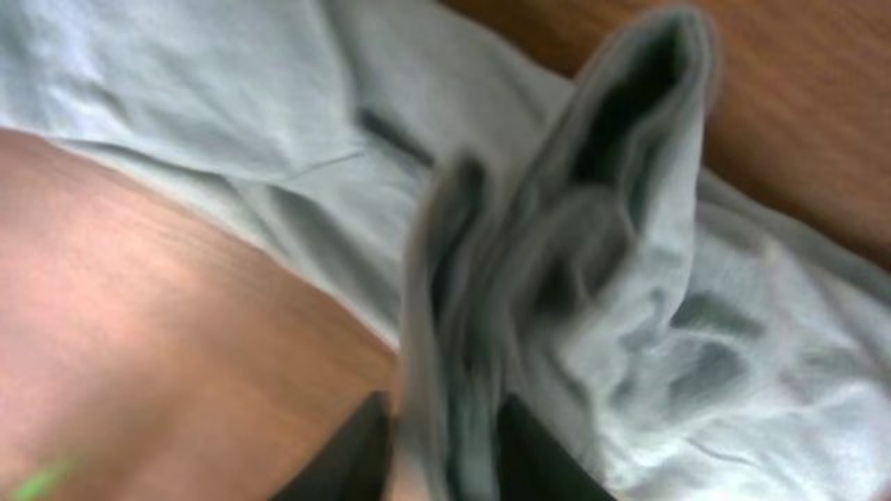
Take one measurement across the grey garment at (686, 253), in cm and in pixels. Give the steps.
Actual size ≈ 15.8 cm
Opposite edges: (408, 253), (848, 253)
Size in the image = 848 − 408 = 440 px
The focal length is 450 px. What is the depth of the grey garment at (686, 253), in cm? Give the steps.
Depth = focal length × actual size / size in the image = 450 × 15.8 / 440 = 16.2 cm
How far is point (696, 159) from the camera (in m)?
0.152
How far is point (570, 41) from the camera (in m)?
0.165
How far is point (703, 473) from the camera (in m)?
0.185
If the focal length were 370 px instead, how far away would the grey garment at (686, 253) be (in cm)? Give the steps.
Depth = focal length × actual size / size in the image = 370 × 15.8 / 440 = 13.3 cm
